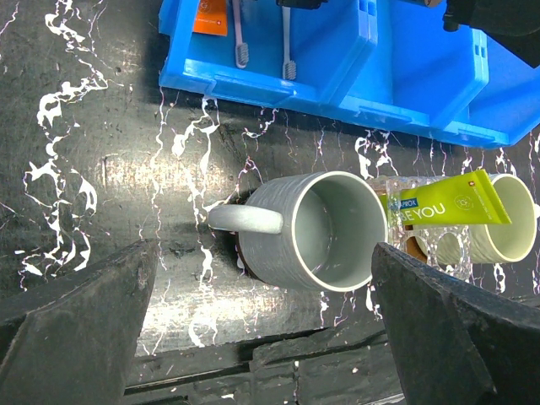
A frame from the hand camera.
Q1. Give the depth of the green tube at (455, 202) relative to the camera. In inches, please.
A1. I'd estimate 10.8 in.

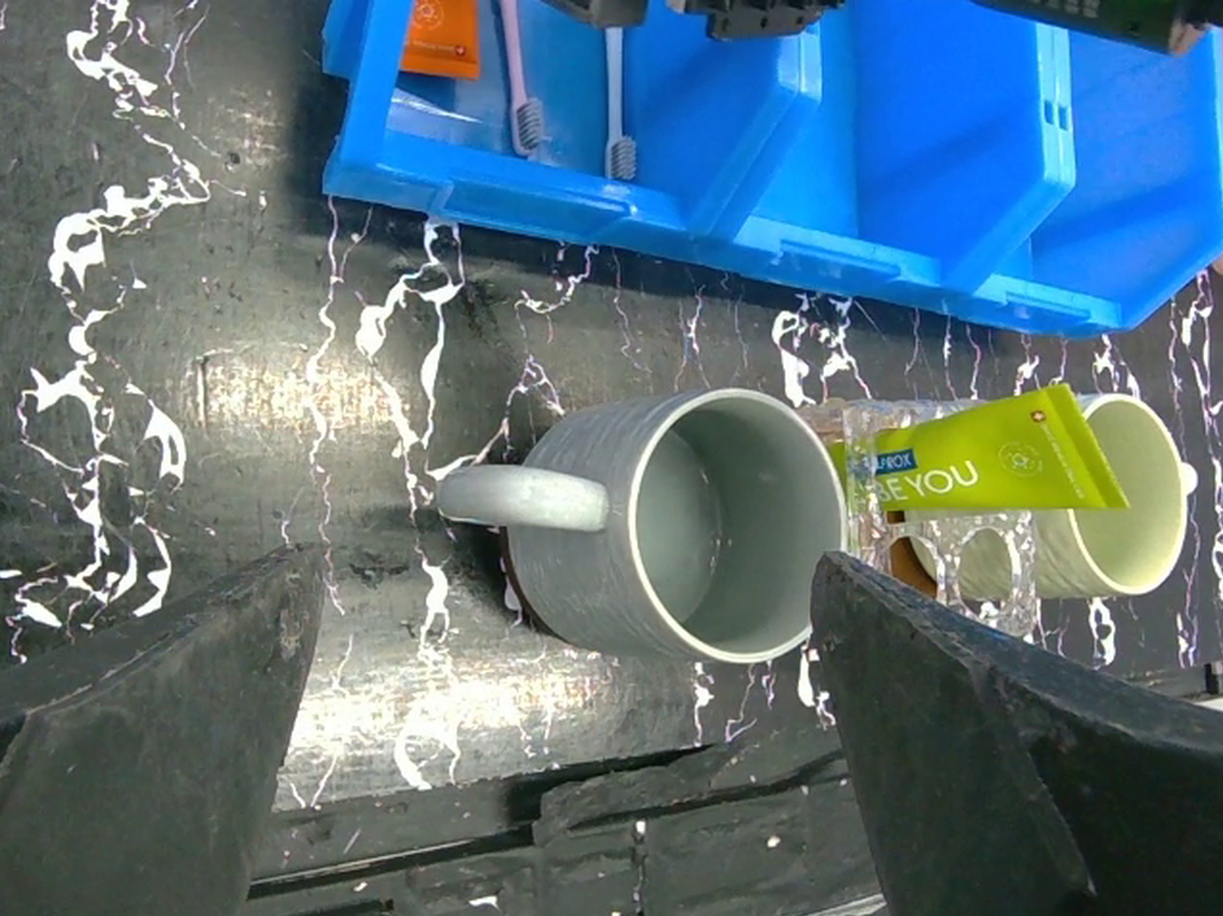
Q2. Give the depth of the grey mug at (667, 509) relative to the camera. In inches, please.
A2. I'd estimate 14.1 in.

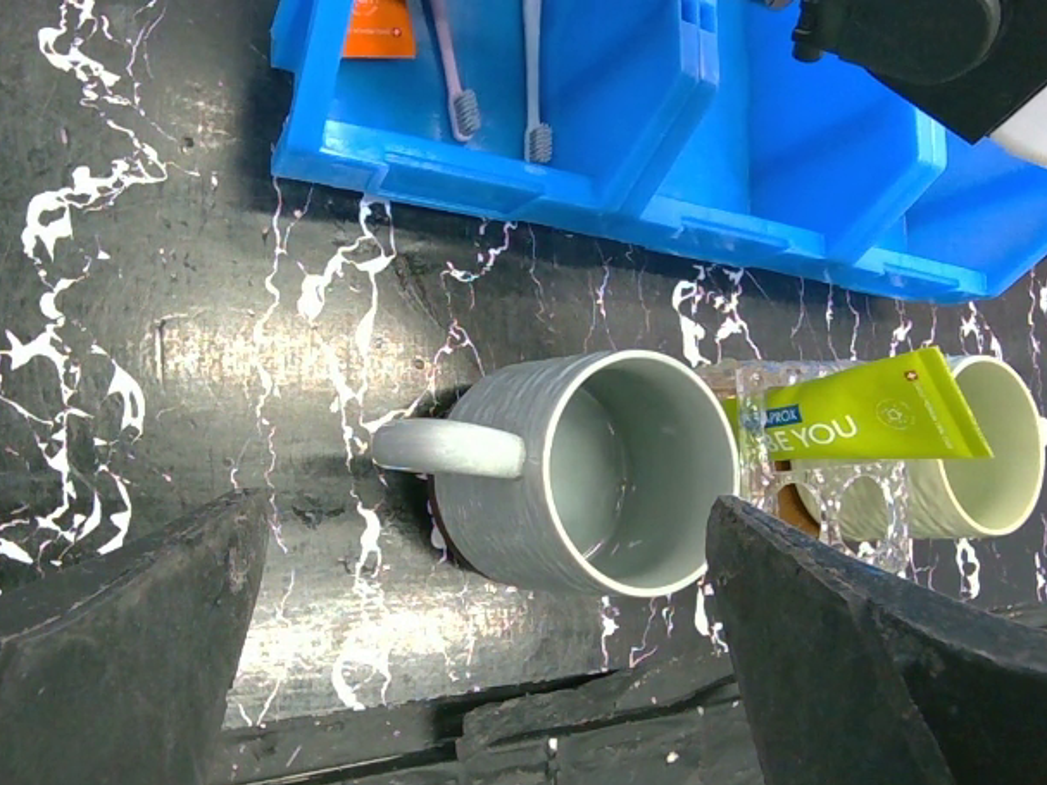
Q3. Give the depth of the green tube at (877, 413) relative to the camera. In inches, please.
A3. I'd estimate 10.8 in.

